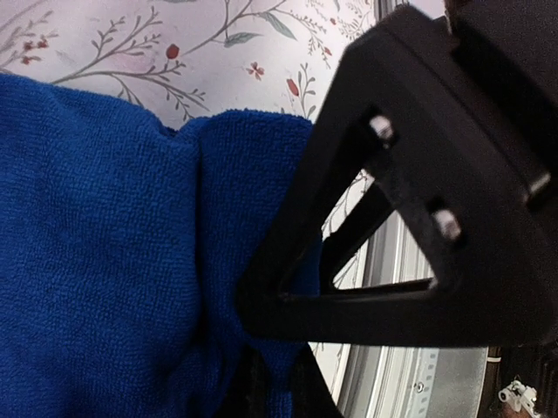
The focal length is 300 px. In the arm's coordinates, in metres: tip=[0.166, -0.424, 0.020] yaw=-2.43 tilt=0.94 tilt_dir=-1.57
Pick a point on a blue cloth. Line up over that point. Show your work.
Blue cloth: pixel (134, 219)
Going straight down, the gripper lands at: (243, 343)
Offset right in the picture ~ -0.049 m
Offset up in the picture ~ 0.042 m
Picture right, in the arm's axes = (cos(yaw), sin(yaw)) = (cos(-2.43), sin(-2.43)) = (-0.757, -0.653)
Picture up, in the arm's axes = (-sin(yaw), cos(yaw)) = (0.653, -0.757)
Move = offset right * picture right + offset up * picture up = -0.049 * (-0.757, -0.653) + 0.042 * (0.653, -0.757) = (0.065, 0.000) m
New position = tip + move = (0.166, -0.424) + (0.065, 0.000) = (0.231, -0.424) m
Distance to move = sqrt(0.065**2 + 0.000**2) = 0.065 m
Already lined up (within 0.02 m)? 0.065 >= 0.02, so no
